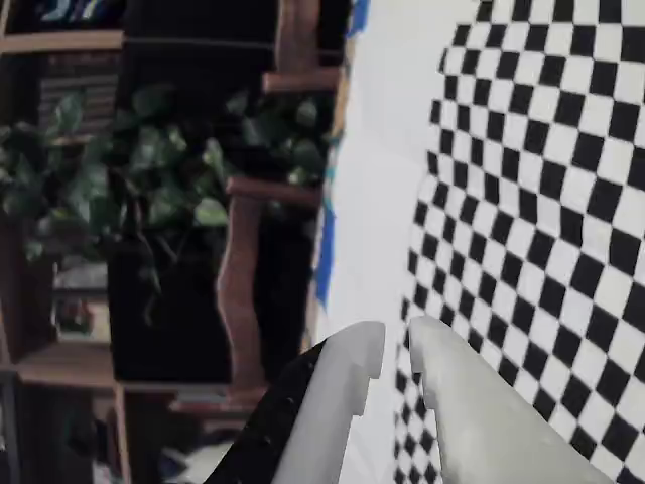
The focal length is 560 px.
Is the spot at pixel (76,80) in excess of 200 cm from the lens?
No

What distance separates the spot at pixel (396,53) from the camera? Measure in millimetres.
Roughly 468 mm from the viewpoint.

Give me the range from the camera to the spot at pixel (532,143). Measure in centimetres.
It's roughly 29.2 cm from the lens.

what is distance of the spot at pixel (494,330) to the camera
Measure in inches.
I'd say 12.9 in.

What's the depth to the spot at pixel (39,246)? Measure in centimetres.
It's about 88.7 cm away.

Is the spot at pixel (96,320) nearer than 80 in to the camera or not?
Yes

